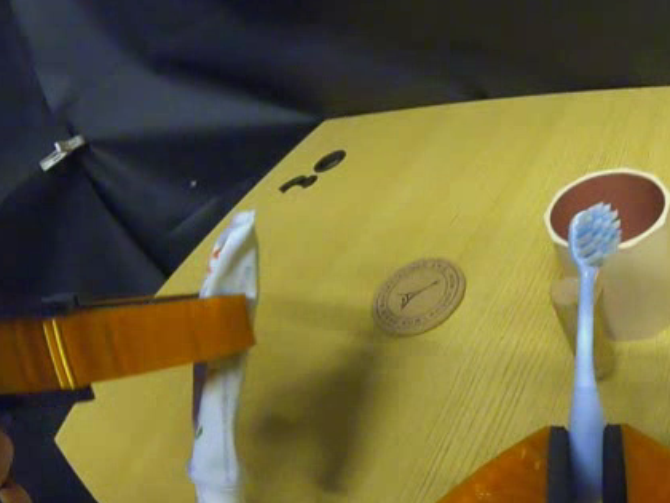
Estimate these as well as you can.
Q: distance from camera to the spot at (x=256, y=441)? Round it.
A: 17 inches
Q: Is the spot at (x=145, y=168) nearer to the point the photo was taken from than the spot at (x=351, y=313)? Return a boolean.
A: false
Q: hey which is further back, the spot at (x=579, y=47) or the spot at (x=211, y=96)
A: the spot at (x=211, y=96)
